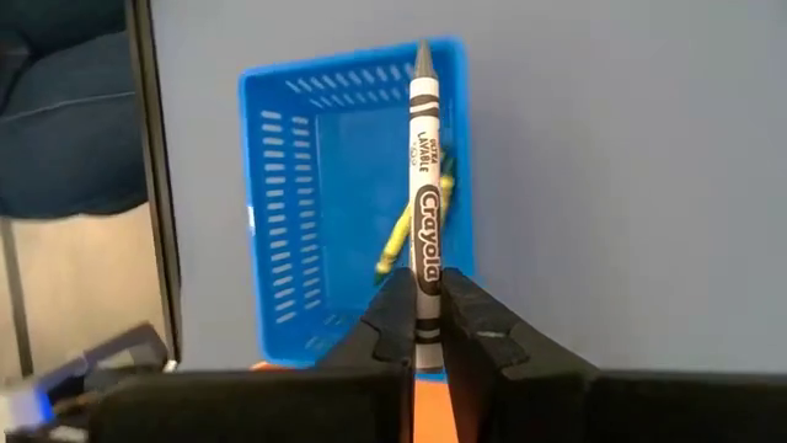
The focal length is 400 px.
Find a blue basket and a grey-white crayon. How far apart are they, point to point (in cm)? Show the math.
Blue basket: pixel (324, 105), depth ≈ 23.1 cm
Grey-white crayon: pixel (424, 86), depth ≈ 10.9 cm
Difference across the image ≈ 5.6 cm
Depth difference = 23.1 - 10.9 = 12.2 cm
Straight-line distance = √(difference across the image² + depth difference²) = √(5.6² + 12.2²) = 13.4 cm
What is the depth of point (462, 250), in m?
0.175
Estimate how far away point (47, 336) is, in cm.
157.5
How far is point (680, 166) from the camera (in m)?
0.192
